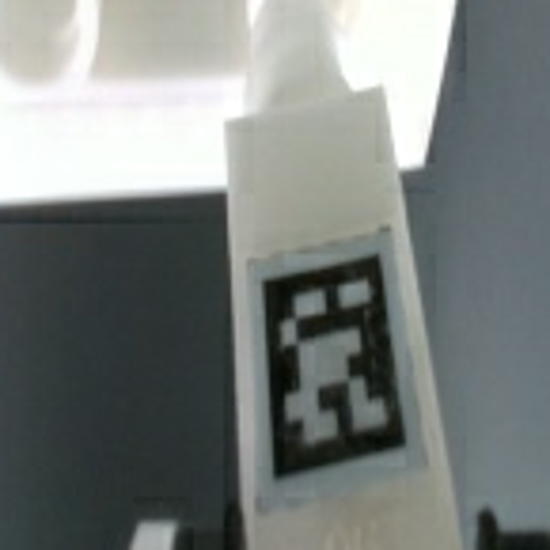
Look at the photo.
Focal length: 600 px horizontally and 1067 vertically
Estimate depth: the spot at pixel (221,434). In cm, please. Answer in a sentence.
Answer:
From the lens, the spot at pixel (221,434) is about 29.6 centimeters away.
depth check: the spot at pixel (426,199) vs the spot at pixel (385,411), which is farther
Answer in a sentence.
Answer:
Of the spot at pixel (426,199) and the spot at pixel (385,411), the one with the larger depth is the spot at pixel (426,199).
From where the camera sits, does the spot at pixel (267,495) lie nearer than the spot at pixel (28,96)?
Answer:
Yes
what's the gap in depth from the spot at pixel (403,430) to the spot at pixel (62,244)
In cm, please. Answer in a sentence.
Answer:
With the spot at pixel (403,430) set to zero depth, the spot at pixel (62,244) sits at 14.8 centimeters.
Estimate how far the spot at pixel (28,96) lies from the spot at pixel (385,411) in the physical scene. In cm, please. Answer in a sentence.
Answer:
The actual distance between the spot at pixel (385,411) and the spot at pixel (28,96) is close to 11.4 centimeters.
